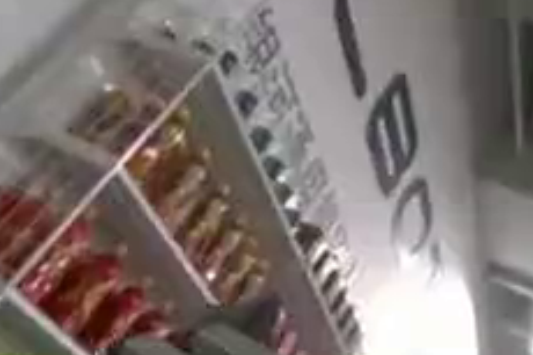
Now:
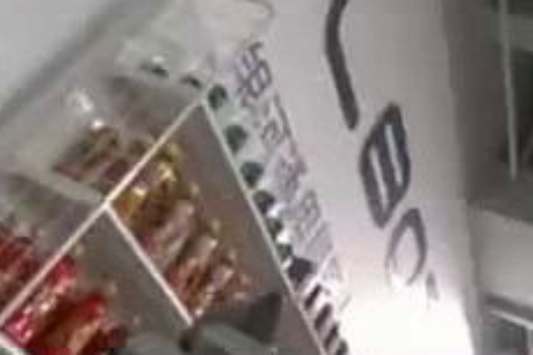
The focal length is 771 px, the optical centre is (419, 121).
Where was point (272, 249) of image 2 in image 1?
[280, 214]
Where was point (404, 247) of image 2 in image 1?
[409, 215]
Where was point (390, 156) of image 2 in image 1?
[397, 125]
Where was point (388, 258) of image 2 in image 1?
[393, 226]
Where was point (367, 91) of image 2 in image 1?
[374, 60]
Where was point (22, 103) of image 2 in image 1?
[34, 66]
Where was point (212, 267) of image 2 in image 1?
[221, 231]
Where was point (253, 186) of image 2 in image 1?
[262, 152]
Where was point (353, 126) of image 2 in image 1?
[361, 94]
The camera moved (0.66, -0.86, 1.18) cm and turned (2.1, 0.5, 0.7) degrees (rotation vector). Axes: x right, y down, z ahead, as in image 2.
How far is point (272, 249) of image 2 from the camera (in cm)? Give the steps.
Match in image 1: (280, 214)
Lens distortion: small
Corrected for the turn = (280, 214) rotated by (-2.1, -0.5, -0.7) degrees = (274, 245)
Disparity in y = 245 − 249 = -4 px, too small to triangulate
Depth ≈ 222.0 cm
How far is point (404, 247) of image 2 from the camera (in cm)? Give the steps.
Match in image 1: (409, 215)
Lens distortion: small
Corrected for the turn = (409, 215) rotated by (-2.1, -0.5, -0.7) degrees = (404, 244)
Disparity in y = 244 − 247 = -3 px, too small to triangulate
Depth ≈ 431.5 cm
